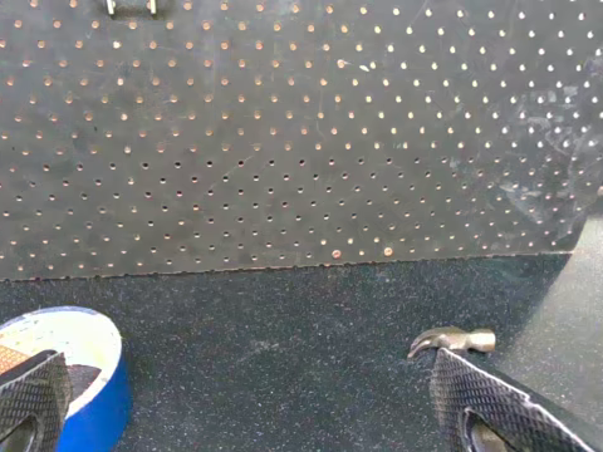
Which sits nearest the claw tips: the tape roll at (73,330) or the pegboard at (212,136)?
The tape roll

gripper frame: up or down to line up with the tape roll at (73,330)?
Down

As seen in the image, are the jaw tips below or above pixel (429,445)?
Above

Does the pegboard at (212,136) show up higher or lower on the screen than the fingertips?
Higher

